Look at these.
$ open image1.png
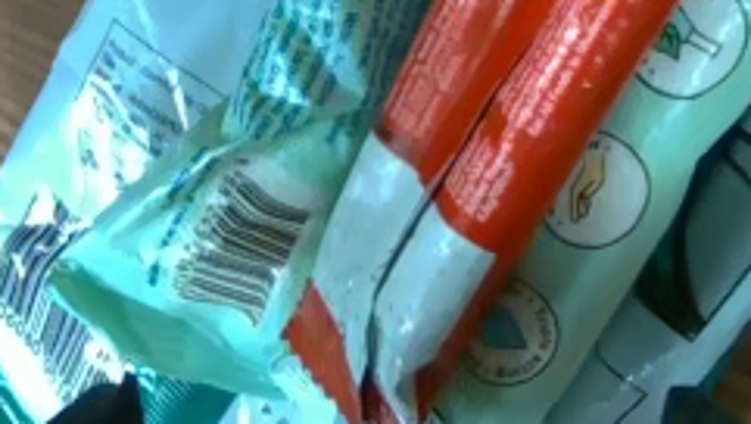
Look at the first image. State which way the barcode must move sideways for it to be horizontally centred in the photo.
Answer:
right
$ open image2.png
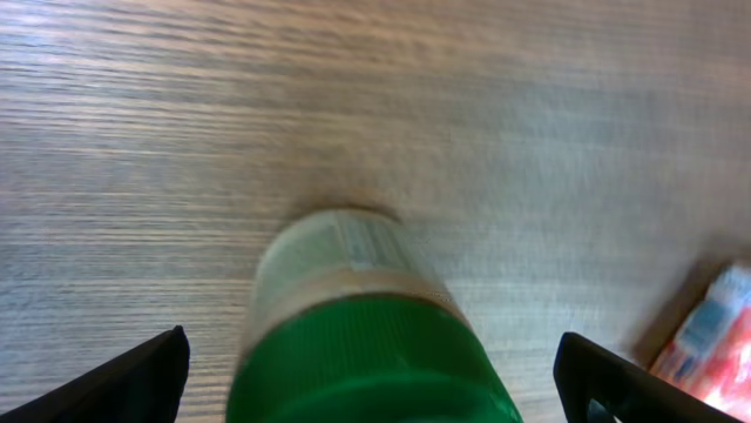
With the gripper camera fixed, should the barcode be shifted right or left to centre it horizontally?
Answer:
left
